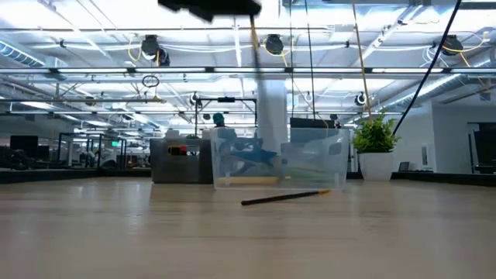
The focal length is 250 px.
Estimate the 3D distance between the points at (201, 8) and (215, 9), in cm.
1.5
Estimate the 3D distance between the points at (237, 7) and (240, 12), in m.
0.008
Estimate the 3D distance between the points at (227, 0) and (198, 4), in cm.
2.7
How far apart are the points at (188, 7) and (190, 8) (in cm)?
0.4
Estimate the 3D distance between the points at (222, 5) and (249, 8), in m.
0.025
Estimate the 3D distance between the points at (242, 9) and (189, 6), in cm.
4.9
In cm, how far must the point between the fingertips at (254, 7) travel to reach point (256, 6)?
0.2
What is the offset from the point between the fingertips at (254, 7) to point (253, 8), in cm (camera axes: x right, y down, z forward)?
-0.1, 0.2, -0.3
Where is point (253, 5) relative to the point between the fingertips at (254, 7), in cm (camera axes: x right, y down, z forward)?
-0.2, 0.0, -0.4
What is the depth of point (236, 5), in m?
0.234
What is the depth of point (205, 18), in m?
0.314
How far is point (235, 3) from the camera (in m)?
0.233
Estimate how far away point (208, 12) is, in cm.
25.4
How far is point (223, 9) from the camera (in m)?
0.235
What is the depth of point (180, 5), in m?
0.230
